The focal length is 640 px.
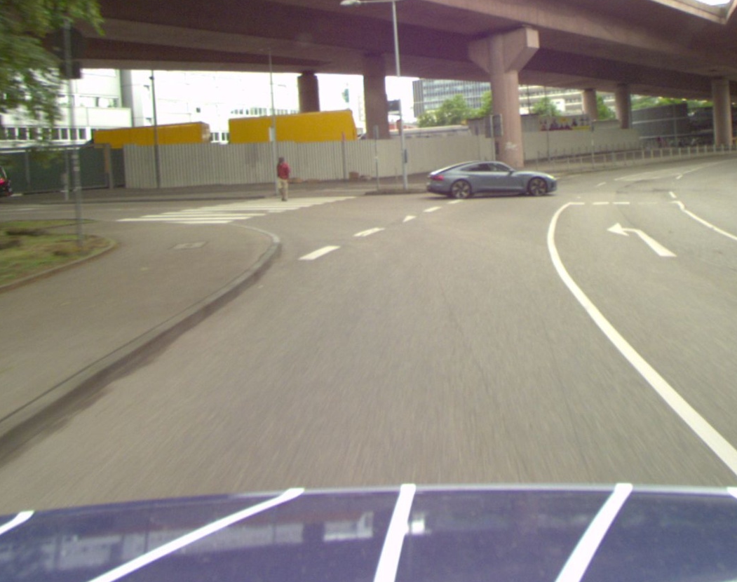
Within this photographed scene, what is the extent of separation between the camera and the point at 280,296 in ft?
27.1

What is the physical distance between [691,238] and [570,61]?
65.1 m

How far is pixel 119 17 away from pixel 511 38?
25516 mm

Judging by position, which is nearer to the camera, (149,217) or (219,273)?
(219,273)

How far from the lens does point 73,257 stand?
11001 mm

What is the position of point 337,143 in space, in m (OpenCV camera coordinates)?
(-1.86, -9.45, 40.06)

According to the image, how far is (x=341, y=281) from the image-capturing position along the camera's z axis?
9.15 m

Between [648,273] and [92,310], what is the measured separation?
672 cm

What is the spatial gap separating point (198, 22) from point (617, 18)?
3348cm

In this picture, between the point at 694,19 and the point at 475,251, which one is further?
the point at 694,19

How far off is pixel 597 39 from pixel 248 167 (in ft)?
104

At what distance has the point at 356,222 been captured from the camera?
17.0 m

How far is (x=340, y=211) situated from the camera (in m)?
20.3

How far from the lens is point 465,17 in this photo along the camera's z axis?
39947 millimetres

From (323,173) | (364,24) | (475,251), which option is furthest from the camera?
(364,24)

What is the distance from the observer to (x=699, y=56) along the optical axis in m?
61.0

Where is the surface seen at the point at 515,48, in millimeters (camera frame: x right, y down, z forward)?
(10380, -16890, 41980)

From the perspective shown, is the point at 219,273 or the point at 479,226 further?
the point at 479,226

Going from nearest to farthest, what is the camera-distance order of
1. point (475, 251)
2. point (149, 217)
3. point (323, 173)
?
point (475, 251), point (149, 217), point (323, 173)

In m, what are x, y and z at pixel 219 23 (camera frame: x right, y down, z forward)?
(-9.86, -17.80, 40.83)

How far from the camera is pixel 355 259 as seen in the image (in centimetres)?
1092

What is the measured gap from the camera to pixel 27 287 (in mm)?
8915

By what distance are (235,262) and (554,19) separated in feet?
134
